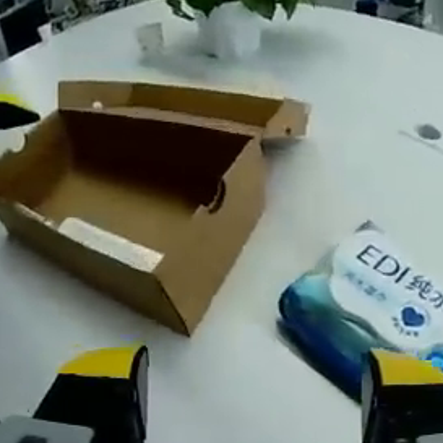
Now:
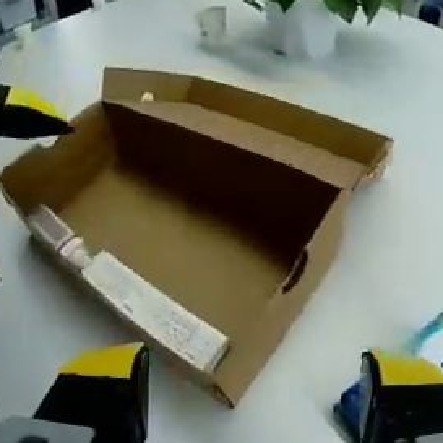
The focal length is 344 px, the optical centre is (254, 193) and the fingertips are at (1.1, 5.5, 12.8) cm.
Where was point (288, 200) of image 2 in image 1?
[215, 158]
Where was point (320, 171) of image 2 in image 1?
[237, 129]
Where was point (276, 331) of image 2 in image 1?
[216, 256]
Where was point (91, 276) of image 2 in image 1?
[61, 233]
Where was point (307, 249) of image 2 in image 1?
[224, 179]
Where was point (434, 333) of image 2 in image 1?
[348, 236]
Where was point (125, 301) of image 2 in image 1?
[86, 241]
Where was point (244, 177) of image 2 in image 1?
[179, 148]
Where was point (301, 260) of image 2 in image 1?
[220, 190]
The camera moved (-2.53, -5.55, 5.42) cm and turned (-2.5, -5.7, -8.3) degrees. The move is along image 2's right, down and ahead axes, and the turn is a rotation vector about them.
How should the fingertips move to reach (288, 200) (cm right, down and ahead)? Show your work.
Match in image 1: (215, 158)
Lens distortion: small
With the camera's turn undone = (215, 158) rotated by (2.5, 5.7, 8.3) degrees = (256, 140)
Shift in y = 140 - 200 = -60 px
Pixels from centre = 140 - 193 = -53 px
Depth = (focal length · move down - pixels from centre · move ahead) / shift = (344 · (-5.55) - (-53) · 5.42) / (-60) = (-1909.2 - (-287.26)) / (-60) = -1621.94 / (-60) = 27.0 cm
Right of the camera = (x - centre x) · depth / focal length = (288 - 254) · 27.0 / 344 = 2.7 cm
Down from the camera = (y - centre y) · depth / focal length = (200 - 193) · 27.0 / 344 = 0.5 cm
Offset = (right, down, depth) - fingertips = (2.7, 0.5, 27.0) - (1.1, 5.5, 12.8) = (1.6, -5.0, 14.2) cm
Would the fingertips close on that exact spot? no
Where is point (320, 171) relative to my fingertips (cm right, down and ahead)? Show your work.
Match in image 1: (237, 129)
Lens distortion: small
With the camera's turn undone = (237, 129) rotated by (2.5, 5.7, 8.3) degrees = (282, 114)
Shift in y = 114 - 171 = -57 px
Pixels from centre = 114 - 193 = -79 px
Depth = (focal length · move down - pixels from centre · move ahead) / shift = (344 · (-5.55) - (-79) · 5.42) / (-57) = (-1909.2 - (-428.18)) / (-57) = -1481.02 / (-57) = 26.0 cm
Right of the camera = (x - centre x) · depth / focal length = (320 - 254) · 26.0 / 344 = 5.0 cm
Down from the camera = (y - centre y) · depth / focal length = (171 - 193) · 26.0 / 344 = -1.7 cm
Offset = (right, down, depth) - fingertips = (5.0, -1.7, 26.0) - (1.1, 5.5, 12.8) = (3.9, -7.2, 13.2) cm
Would the fingertips close on that exact spot? no
